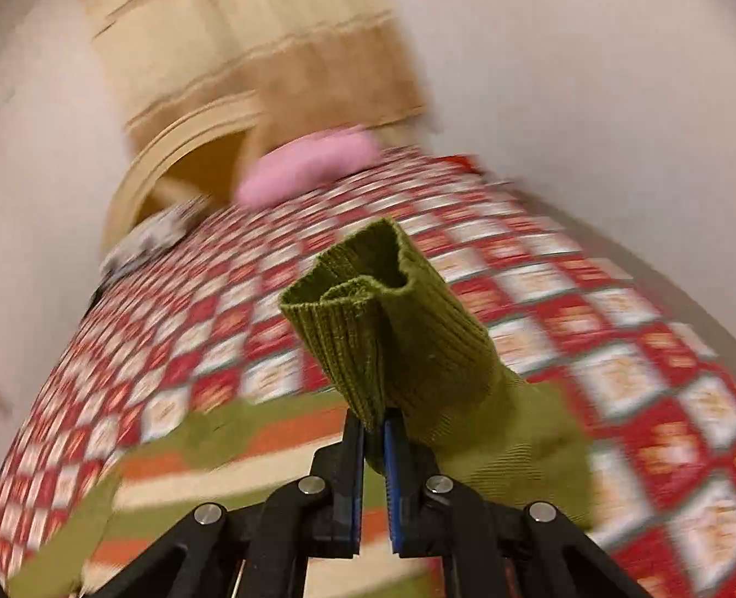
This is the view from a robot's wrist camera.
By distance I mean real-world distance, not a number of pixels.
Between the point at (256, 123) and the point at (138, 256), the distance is 75.5 cm.
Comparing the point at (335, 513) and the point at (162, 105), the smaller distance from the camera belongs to the point at (335, 513).
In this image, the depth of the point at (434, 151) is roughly 148.0 cm.
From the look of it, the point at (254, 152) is 131.9 cm from the camera.
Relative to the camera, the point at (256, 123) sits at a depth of 125.9 cm.
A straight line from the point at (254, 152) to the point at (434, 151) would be 83.1 cm long.
